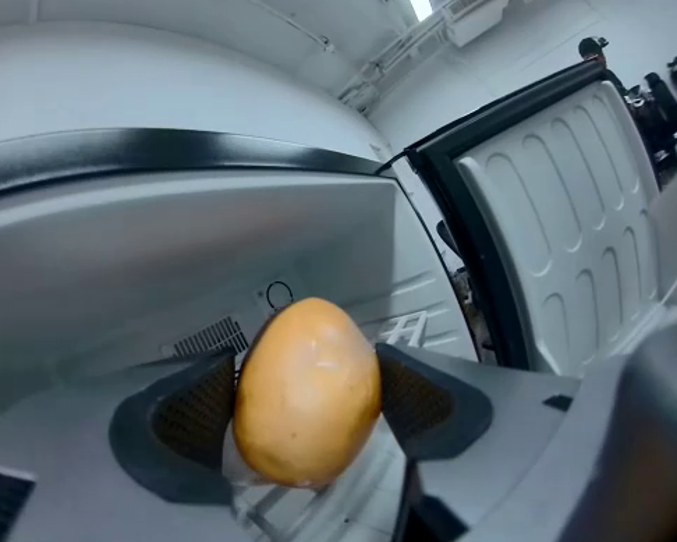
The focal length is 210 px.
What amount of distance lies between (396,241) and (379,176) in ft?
0.279

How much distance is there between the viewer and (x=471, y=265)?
0.219 m

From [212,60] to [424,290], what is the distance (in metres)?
1.875

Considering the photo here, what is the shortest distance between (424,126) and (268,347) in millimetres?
3500

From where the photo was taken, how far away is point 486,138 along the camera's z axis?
0.187 metres

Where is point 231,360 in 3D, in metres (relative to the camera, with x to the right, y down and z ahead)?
(-0.043, 0.039, 0.079)

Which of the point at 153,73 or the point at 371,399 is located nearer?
the point at 371,399

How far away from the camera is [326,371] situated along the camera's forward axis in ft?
0.240

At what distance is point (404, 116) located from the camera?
2.627m

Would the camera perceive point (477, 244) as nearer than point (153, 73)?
Yes

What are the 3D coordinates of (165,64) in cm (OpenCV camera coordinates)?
(-93.9, -114.7, 59.0)

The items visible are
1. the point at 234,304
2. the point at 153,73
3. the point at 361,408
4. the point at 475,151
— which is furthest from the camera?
the point at 153,73

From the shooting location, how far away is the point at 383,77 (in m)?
2.283

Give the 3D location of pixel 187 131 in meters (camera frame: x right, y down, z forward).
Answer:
(-0.052, -0.048, 0.052)

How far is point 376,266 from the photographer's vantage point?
10.80 inches

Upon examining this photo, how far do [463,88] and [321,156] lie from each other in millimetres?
3546

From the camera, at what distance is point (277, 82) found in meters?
1.380

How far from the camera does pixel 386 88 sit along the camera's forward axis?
8.275 ft

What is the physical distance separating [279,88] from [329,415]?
211.6 cm

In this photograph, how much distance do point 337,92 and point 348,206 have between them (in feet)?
10.081

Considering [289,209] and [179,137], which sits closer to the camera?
[179,137]

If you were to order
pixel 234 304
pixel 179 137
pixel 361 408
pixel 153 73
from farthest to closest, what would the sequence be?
1. pixel 153 73
2. pixel 234 304
3. pixel 361 408
4. pixel 179 137

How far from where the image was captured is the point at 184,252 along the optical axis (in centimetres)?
8.2
